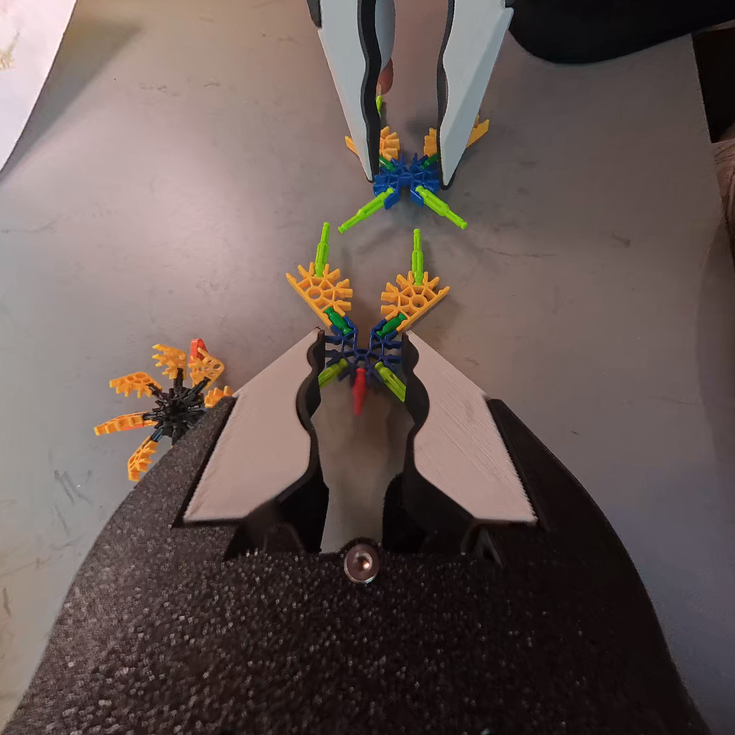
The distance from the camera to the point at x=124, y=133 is 22.1 centimeters.
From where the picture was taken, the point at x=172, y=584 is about 5.3 centimeters away.
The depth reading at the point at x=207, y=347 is 17.6 centimeters.
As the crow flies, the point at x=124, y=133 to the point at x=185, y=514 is 28.9 centimeters.
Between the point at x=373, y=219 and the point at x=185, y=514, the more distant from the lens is the point at x=373, y=219.
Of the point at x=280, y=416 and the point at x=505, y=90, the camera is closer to the point at x=280, y=416.
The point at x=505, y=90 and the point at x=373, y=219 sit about 12.2 centimeters from each other.
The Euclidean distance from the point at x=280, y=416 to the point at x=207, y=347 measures 11.3 centimeters.
